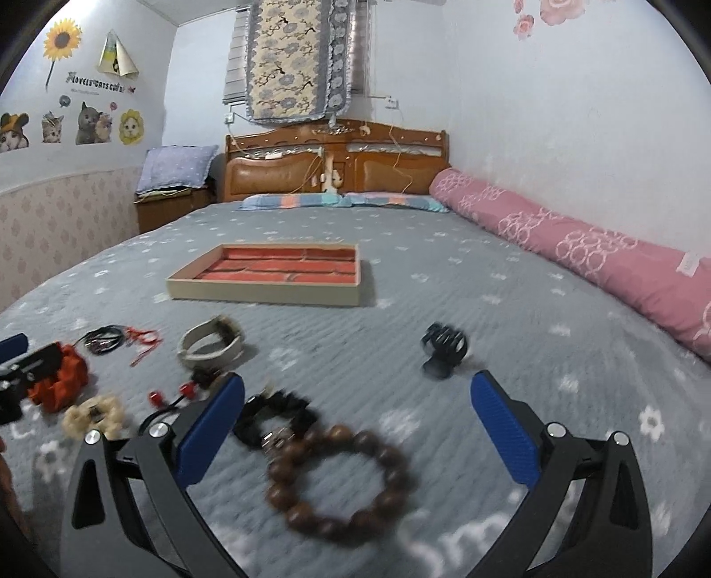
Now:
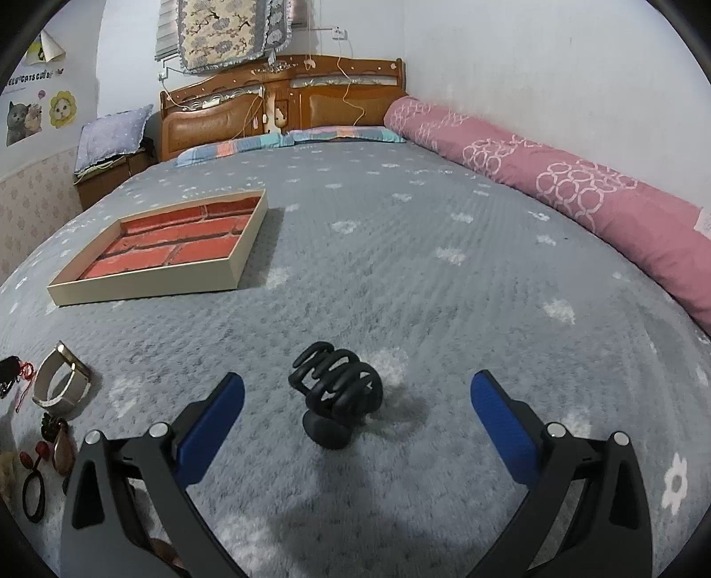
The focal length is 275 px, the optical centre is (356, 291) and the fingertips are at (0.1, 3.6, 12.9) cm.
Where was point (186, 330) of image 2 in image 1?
[328, 325]
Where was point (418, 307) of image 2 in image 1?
[475, 323]
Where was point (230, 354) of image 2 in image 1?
[367, 338]
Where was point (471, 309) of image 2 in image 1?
[505, 327]
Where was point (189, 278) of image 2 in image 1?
[322, 294]
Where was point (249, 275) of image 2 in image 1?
[364, 300]
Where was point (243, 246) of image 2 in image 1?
[358, 280]
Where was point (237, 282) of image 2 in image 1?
[357, 302]
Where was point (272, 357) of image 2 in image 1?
[396, 340]
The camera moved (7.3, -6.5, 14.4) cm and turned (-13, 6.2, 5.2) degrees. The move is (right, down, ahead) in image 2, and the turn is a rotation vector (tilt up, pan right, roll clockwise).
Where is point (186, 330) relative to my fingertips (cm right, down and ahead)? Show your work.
Same point in image 1: (328, 325)
Lens distortion: too large to triangulate
Depth ≈ 20.3 cm
Right of the camera ≈ -14.7 cm
Down from the camera ≈ 3.3 cm
From the fingertips = (right, down, depth) - fingertips = (-14.7, 3.3, 20.3) - (0.1, 3.6, 12.9) = (-14.8, -0.3, 7.4) cm
Between the fingers? no
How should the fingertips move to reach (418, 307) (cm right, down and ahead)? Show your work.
Same point in image 1: (475, 323)
Lens distortion: small
Without the rotation = (475, 323) rotated by (13, -6.2, -5.2) degrees = (441, 251)
Disparity in y = 251 - 307 = -56 px
Pixels from centre = 251 - 291 = -40 px
Depth = (focal length * move down - pixels from centre * move ahead) / disparity = (275 * (-6.5) - (-40) * 14.4) / (-56) = (-1787.5 - (-576)) / (-56) = -1211.5 / (-56) = 21.6 cm
Right of the camera = (x - centre x) * depth / focal length = (418 - 356) * 21.6 / 275 = 4.9 cm
Down from the camera = (y - centre y) * depth / focal length = (307 - 291) * 21.6 / 275 = 1.3 cm
From the fingertips = (right, down, depth) - fingertips = (4.9, 1.3, 21.6) - (0.1, 3.6, 12.9) = (4.8, -2.3, 8.7) cm
Between the fingers? no
